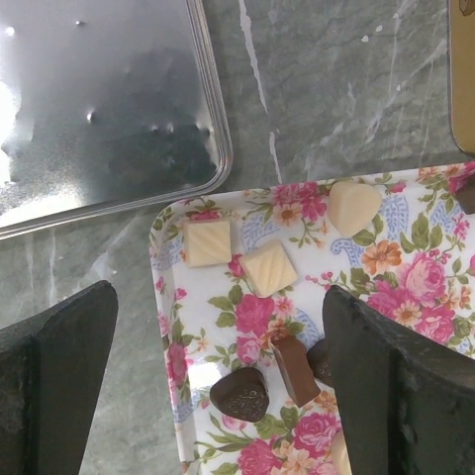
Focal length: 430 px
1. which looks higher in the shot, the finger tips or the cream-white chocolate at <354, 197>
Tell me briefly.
The cream-white chocolate at <354, 197> is higher in the shot.
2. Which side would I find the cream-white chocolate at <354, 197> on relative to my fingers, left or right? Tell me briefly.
Should be right.
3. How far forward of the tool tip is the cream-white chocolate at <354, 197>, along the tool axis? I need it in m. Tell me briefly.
Estimated 0.086 m.
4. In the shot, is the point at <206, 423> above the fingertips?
No.
